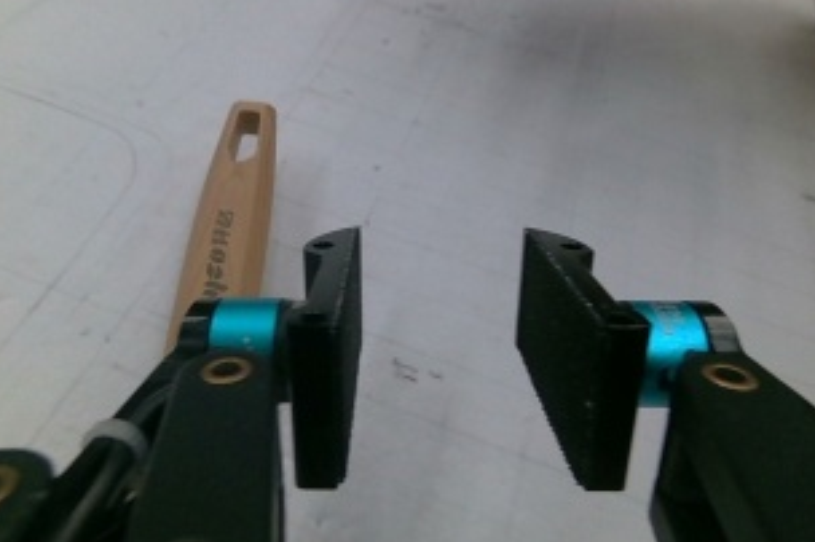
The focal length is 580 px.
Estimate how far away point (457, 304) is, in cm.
19.5
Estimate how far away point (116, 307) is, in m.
0.179
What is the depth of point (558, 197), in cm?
23.0
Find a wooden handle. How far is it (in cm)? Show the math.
Position in the image: (226, 253)
Edges: (193, 223), (266, 239)
Size in the image = √((266 − 193)² + (239 − 223)²) = 75 px
Actual size ≈ 2.2 cm
Depth = focal length × actual size ÷ size in the image = 580 × 2.2 ÷ 75 = 17.0 cm
